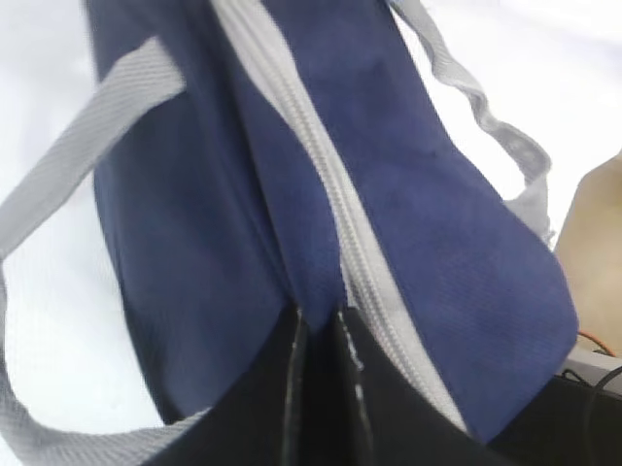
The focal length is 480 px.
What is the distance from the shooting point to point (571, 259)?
126.4 centimetres

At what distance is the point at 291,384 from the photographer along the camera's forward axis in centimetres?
8.2

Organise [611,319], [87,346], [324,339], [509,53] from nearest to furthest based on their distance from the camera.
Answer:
[324,339] → [87,346] → [509,53] → [611,319]

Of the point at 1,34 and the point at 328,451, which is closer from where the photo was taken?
the point at 328,451

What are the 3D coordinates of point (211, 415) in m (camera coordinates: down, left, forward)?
(0.030, 0.015, 0.073)

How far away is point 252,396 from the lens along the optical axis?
0.257 feet

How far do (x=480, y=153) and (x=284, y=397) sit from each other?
0.359m

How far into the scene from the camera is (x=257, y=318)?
0.133 metres

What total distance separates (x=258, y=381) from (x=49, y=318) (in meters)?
0.286

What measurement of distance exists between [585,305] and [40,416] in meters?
1.263

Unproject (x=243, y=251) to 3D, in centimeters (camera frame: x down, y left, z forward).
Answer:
(1.0, 1.9, 13.4)

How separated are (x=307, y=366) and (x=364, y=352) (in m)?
0.012

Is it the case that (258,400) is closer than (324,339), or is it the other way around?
(258,400)

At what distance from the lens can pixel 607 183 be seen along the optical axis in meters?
1.348

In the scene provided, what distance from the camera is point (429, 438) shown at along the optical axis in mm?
66

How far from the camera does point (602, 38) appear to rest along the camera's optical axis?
44.6cm

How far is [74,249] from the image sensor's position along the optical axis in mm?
330
